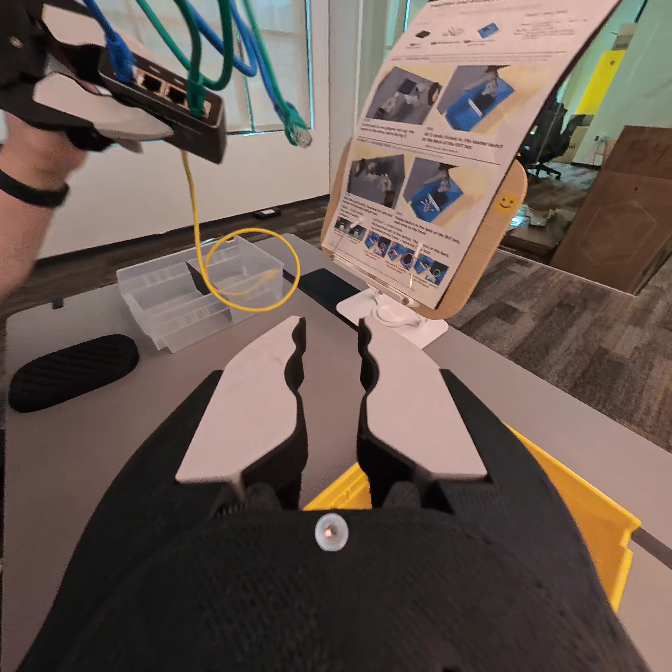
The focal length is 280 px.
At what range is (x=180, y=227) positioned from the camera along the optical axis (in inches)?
108.32

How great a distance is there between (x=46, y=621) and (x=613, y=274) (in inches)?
115.93

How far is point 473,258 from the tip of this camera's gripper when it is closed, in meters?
0.337

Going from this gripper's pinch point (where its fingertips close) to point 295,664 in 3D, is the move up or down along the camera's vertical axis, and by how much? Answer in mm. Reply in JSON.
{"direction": "down", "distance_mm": 50}

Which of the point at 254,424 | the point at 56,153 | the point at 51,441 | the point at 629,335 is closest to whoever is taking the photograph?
the point at 254,424

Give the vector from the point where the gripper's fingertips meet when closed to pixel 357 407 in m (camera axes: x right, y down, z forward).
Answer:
(0.037, 0.127, 0.330)

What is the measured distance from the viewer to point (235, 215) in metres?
3.027

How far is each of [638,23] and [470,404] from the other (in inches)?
302.35

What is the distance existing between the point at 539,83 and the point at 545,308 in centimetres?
200.0

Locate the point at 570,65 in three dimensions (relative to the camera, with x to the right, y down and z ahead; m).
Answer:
(0.264, -0.304, 0.317)

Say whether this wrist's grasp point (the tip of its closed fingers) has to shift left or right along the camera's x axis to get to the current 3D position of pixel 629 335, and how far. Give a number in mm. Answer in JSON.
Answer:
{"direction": "right", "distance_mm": 1794}

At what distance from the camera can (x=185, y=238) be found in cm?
270.7

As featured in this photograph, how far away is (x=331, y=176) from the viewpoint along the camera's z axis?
3.524 m

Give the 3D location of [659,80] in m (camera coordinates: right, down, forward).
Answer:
(4.846, -3.834, 4.227)

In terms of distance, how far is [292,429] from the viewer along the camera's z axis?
7.4 cm

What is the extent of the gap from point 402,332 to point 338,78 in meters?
3.443

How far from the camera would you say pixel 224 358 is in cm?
55.0

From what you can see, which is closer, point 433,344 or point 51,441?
point 51,441

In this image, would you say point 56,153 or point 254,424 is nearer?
point 254,424

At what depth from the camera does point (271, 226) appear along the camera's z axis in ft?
9.759

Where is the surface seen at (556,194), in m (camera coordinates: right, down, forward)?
(3.134, -2.009, 4.010)

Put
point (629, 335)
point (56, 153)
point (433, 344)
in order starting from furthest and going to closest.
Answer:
1. point (629, 335)
2. point (433, 344)
3. point (56, 153)

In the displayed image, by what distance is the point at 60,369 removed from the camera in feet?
1.630

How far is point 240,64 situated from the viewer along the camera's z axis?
20.6 cm

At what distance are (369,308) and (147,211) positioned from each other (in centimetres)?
274.7

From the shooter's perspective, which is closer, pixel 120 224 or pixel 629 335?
pixel 629 335

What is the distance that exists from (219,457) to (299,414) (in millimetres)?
22
